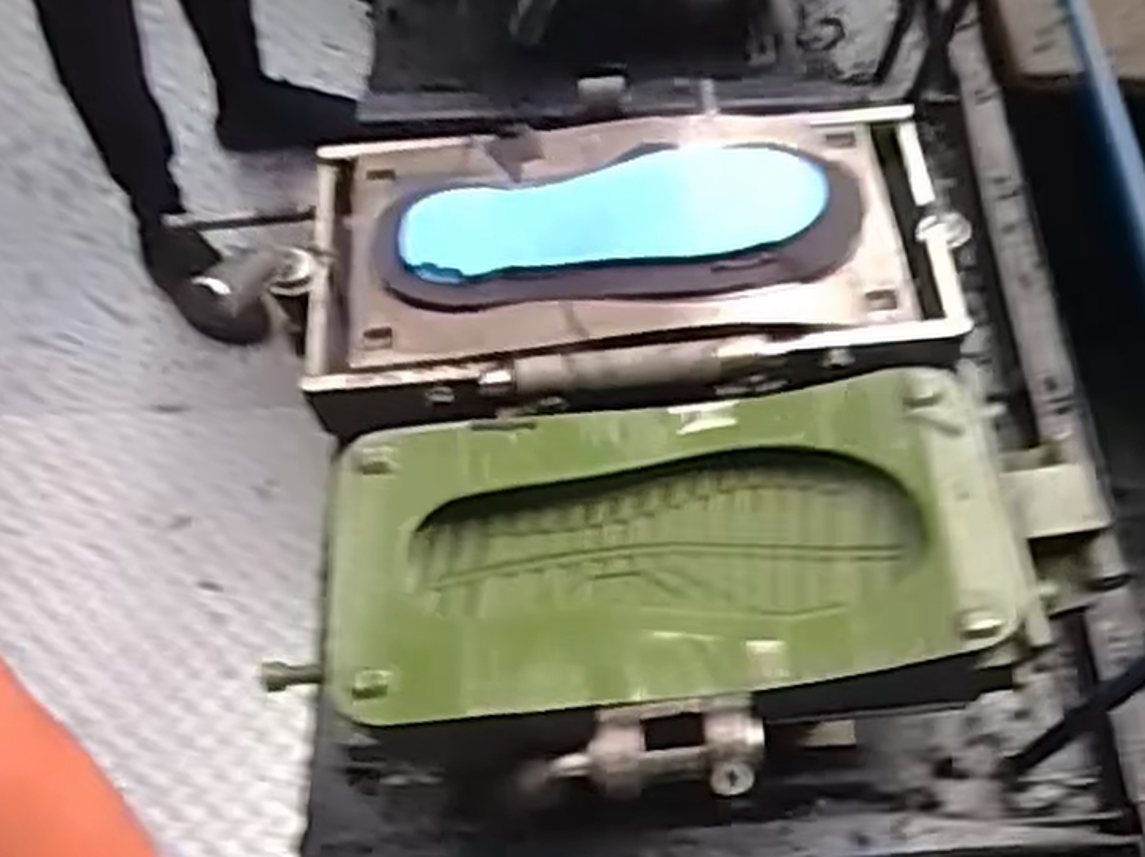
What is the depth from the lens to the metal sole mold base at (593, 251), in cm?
71.2
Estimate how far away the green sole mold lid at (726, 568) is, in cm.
61.1
